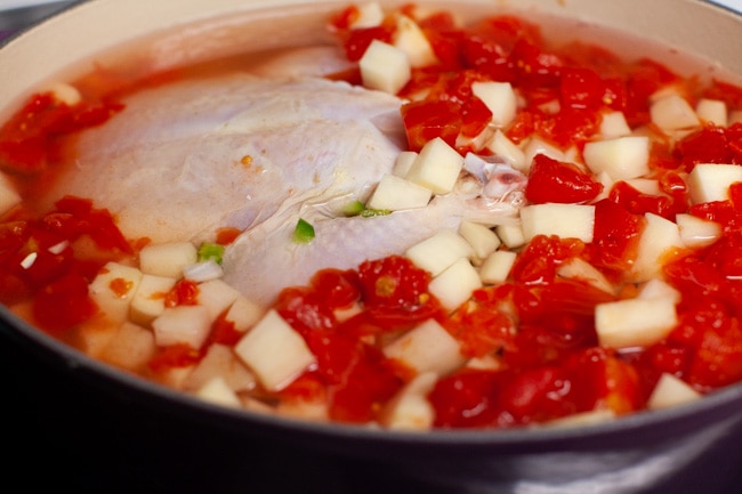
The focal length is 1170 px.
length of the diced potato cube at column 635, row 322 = 0.8 in
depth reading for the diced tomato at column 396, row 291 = 11.6 in
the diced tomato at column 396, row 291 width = 0.7 in
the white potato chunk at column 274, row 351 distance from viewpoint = 11.0 in
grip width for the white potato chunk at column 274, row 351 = 0.6 in
